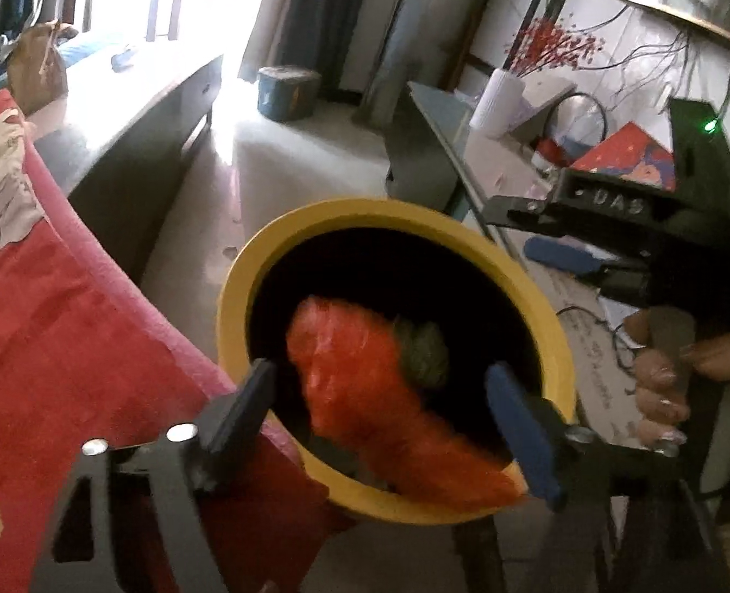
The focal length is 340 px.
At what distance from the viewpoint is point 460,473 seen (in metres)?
0.14

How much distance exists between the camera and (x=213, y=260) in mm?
848

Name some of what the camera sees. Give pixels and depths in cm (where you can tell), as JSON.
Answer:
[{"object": "green snack packet", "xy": [423, 352]}, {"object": "blurred red plastic bag", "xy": [362, 391]}, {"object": "red flowered blanket", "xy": [30, 314]}, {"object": "yellow-rimmed black bin", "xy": [287, 233], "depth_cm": 24.3}]

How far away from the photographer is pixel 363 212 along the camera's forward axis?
0.29 metres

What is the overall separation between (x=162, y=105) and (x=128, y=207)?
0.26 meters

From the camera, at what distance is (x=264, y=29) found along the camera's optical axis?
1.28 meters

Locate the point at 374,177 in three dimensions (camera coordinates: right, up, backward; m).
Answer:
(0.036, 0.483, -1.297)

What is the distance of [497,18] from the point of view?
3.398ft

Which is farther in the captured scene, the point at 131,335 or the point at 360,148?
the point at 360,148

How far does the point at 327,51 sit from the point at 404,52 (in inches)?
18.24

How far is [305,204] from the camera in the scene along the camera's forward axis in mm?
1094

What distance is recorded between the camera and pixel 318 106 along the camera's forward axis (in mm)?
1671

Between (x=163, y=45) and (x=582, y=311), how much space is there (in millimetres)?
1638

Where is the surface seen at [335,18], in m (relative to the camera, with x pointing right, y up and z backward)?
(-0.178, 1.439, -1.285)

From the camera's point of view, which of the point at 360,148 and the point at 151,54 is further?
the point at 360,148

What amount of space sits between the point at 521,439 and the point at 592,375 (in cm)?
35.0

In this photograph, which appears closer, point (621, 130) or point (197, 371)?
point (197, 371)

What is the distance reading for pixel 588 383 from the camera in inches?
12.75
